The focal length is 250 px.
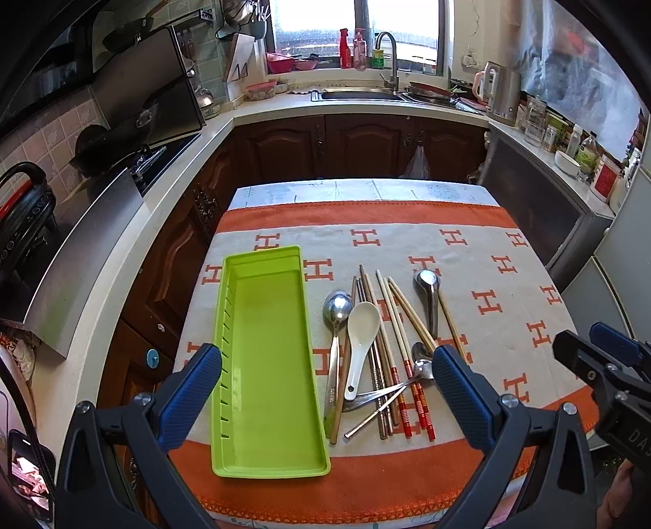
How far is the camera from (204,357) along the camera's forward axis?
0.095m

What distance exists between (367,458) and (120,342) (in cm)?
39.0

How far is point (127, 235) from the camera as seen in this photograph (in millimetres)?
340

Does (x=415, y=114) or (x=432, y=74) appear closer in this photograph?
(x=415, y=114)

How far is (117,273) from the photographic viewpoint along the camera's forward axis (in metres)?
0.283

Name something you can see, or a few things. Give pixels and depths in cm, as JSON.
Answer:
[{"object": "green tray", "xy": [265, 346], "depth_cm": 31.3}, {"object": "white spoon", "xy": [361, 338], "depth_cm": 30.6}]

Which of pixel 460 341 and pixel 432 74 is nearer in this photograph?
pixel 460 341

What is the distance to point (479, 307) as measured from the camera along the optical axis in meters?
0.331

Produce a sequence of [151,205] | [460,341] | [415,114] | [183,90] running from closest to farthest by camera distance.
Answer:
[460,341], [151,205], [183,90], [415,114]

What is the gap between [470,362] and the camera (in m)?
0.280

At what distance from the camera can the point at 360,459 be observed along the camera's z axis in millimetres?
219

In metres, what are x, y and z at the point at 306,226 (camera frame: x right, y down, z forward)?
(-0.033, -0.092, 0.460)

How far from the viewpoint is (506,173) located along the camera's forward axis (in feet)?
2.491

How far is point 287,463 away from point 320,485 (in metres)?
0.044

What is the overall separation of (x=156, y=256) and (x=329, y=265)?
0.338 meters

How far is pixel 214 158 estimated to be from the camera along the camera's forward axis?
0.679 metres

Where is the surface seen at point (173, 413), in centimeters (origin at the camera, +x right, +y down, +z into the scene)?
(-5.1, 4.7, 6.5)

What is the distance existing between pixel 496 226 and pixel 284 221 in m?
0.458
